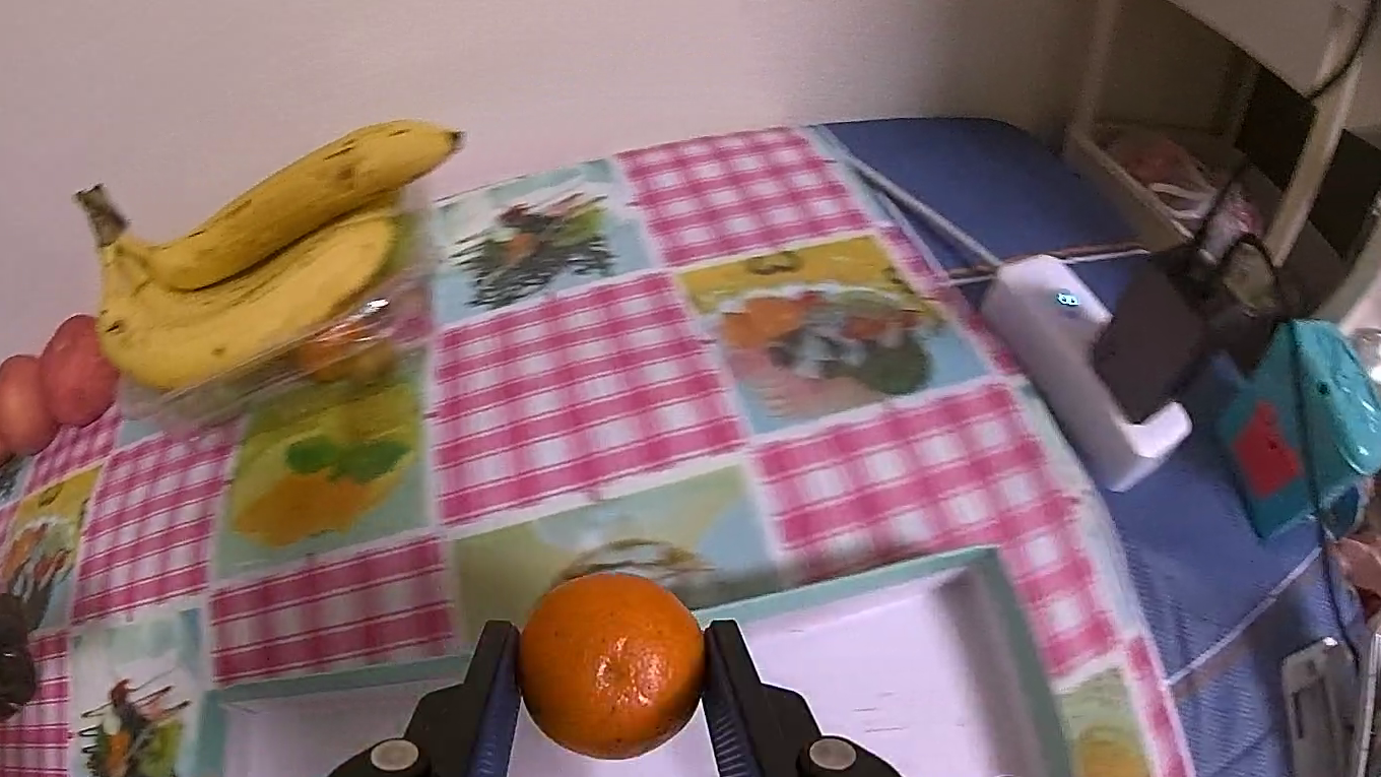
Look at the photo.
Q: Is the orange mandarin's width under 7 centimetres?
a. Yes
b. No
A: a
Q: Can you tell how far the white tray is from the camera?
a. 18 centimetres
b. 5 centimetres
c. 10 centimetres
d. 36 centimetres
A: a
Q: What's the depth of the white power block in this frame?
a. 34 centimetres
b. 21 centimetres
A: b
